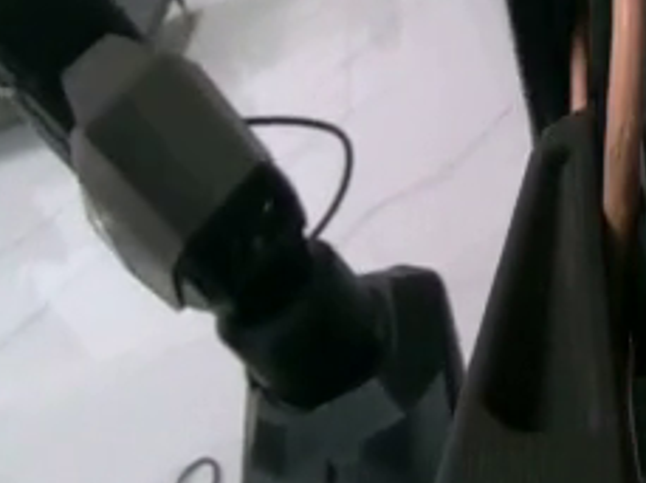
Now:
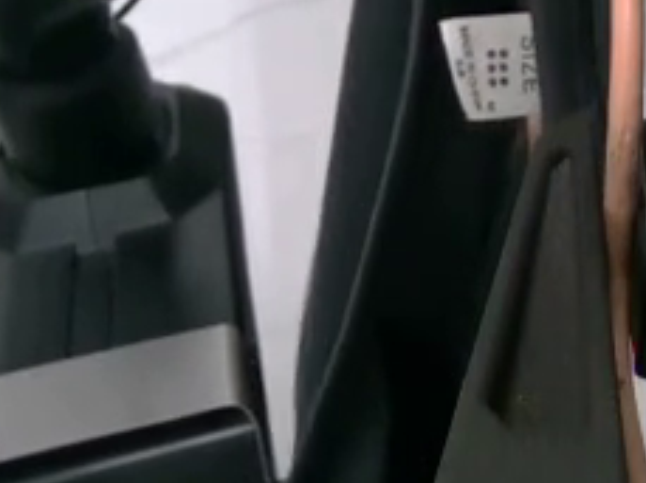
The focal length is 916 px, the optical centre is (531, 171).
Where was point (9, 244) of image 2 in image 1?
[279, 468]
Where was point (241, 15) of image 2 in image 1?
[499, 114]
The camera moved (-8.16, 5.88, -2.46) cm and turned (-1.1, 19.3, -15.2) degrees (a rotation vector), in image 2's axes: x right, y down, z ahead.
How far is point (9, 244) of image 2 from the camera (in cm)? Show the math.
Same point in image 1: (279, 468)
Lens distortion: small
Without the rotation = (279, 468) rotated by (1.1, -19.3, 15.2) degrees = (-183, 367)
Shift in x = -183 - 9 = -192 px
Pixels from centre = -183 - 531 = -714 px
Depth = (focal length · move right - pixels from centre · move ahead) / shift = (916 · (-8.16) - (-714) · (-2.46)) / (-192) = (-7474.56 - 1756.44) / (-192) = -9231 / (-192) = 48.1 cm
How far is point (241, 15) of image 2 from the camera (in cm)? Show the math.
Same point in image 1: (499, 114)
Lens distortion: small
Without the rotation = (499, 114) rotated by (1.1, -19.3, 15.2) degrees = (198, 42)
Shift in x = 198 - 241 = -43 px
Pixels from centre = 198 - 531 = -333 px
Depth = (focal length · move right - pixels from centre · move ahead) / shift = (916 · (-8.16) - (-333) · (-2.46)) / (-43) = (-7474.56 - 819.18) / (-43) = -8293.74 / (-43) = 192.9 cm
